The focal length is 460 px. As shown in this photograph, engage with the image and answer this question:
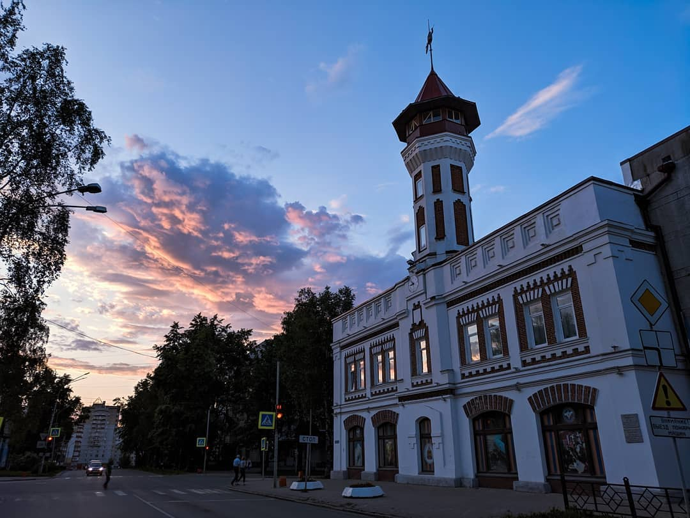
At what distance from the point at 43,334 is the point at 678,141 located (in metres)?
43.2

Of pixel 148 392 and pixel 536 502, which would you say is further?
pixel 148 392

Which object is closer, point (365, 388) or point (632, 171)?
point (632, 171)

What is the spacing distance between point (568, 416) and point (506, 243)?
24.5 ft

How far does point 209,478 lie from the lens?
124 ft

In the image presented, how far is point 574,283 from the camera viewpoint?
56.1ft

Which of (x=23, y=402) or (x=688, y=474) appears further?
(x=23, y=402)

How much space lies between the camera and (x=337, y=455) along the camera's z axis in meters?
31.3

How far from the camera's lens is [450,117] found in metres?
30.5

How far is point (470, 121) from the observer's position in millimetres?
31906

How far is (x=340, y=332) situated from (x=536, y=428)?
60.3ft

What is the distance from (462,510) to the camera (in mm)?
13531

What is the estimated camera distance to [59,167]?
16250 mm

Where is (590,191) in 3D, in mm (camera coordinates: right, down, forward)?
(8968, -2467, 16812)

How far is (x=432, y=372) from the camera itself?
23.6 metres

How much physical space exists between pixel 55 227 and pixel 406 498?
53.1 feet

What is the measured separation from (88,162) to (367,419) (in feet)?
69.5

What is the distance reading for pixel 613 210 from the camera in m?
16.9

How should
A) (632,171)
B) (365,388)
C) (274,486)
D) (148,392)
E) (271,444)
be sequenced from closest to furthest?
(632,171)
(274,486)
(365,388)
(271,444)
(148,392)

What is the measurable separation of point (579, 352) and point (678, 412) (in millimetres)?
3308

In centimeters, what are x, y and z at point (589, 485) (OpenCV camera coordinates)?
(810, 751, 1523)

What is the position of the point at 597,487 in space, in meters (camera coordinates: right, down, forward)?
(8.11, 7.33, 14.74)

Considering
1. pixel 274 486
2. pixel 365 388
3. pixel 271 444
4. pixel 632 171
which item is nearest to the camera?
pixel 632 171
